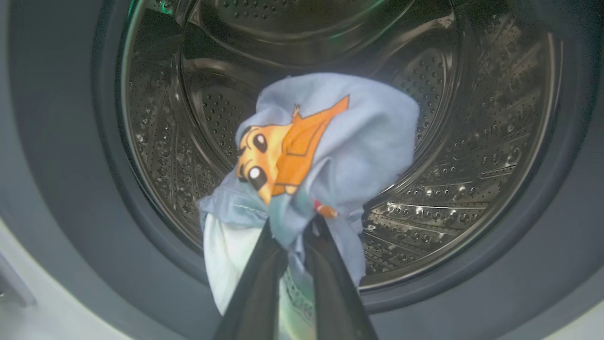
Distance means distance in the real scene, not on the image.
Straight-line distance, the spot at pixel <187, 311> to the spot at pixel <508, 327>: 22.4cm.
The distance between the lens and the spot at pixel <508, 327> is 15.2cm.
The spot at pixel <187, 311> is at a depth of 16.2cm.
